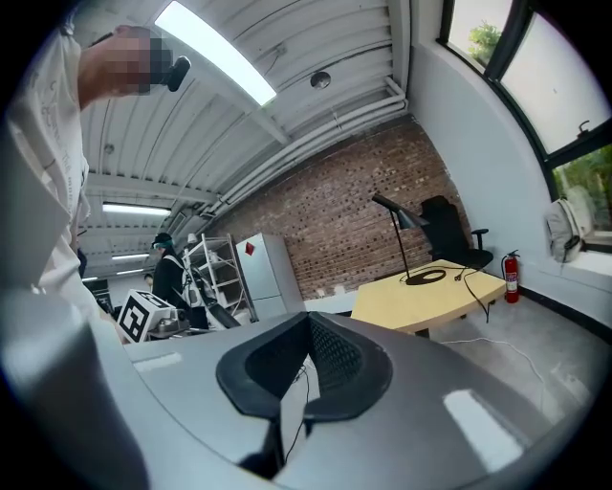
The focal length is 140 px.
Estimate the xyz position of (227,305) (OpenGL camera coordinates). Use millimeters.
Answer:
(-1556, -1251, -2445)

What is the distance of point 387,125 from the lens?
65.92 inches

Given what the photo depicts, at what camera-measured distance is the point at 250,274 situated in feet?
6.298

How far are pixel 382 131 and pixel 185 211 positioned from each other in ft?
13.742

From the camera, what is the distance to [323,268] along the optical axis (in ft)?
7.052

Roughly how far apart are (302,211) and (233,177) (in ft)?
5.338

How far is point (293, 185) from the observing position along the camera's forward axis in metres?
2.323

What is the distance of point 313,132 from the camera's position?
1655mm

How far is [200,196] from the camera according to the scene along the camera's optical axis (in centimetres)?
244.9

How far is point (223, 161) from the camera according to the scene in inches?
81.13

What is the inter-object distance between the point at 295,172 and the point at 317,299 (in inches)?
82.69

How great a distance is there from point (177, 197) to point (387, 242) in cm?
350.5

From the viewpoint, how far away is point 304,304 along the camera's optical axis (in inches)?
89.14

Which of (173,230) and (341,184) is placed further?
(173,230)

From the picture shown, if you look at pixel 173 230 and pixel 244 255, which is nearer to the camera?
pixel 244 255

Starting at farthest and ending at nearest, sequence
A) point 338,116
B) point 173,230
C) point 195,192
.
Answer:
point 173,230
point 195,192
point 338,116

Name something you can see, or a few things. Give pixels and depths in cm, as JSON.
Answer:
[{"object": "lamp", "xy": [407, 213], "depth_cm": 64.5}]

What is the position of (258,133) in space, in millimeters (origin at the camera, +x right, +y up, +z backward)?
(-728, 1592, -1797)
